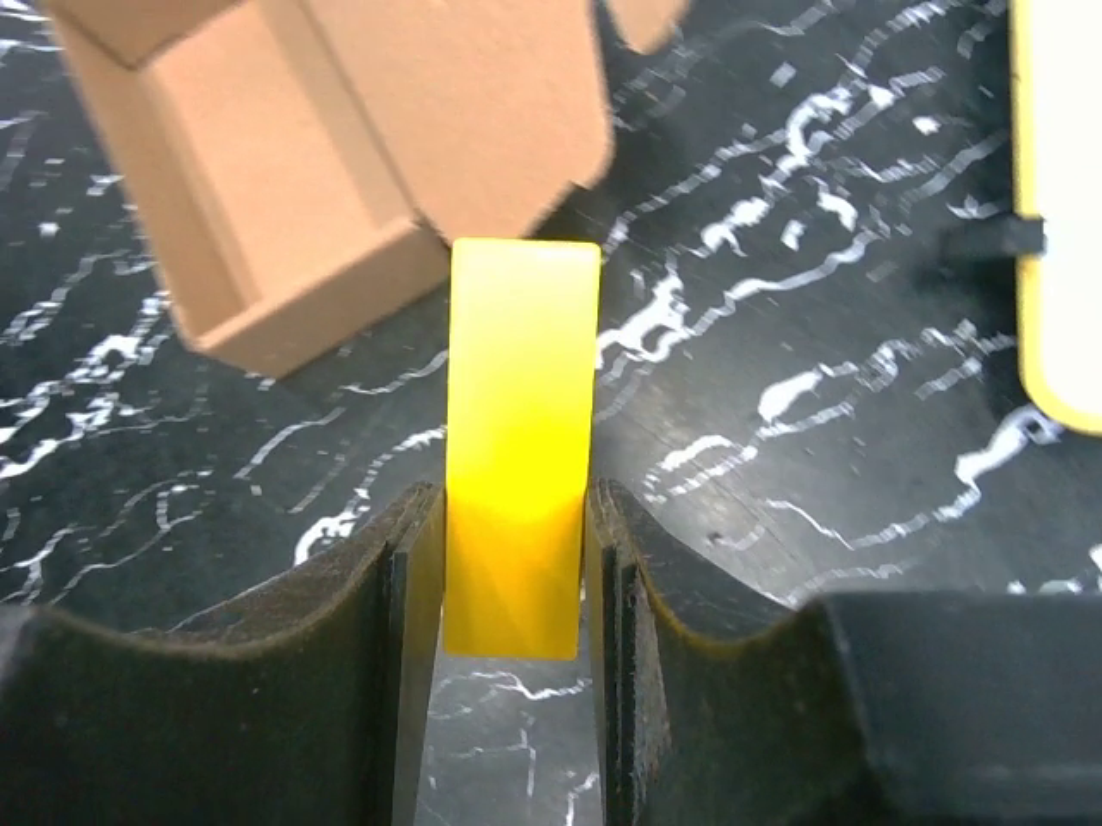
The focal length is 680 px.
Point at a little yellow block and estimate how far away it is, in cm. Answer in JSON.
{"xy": [522, 360], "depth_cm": 13.6}
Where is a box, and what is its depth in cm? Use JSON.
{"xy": [303, 155], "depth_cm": 30.1}
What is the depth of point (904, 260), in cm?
25.9
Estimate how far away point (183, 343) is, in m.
0.30
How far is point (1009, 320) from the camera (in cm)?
25.0
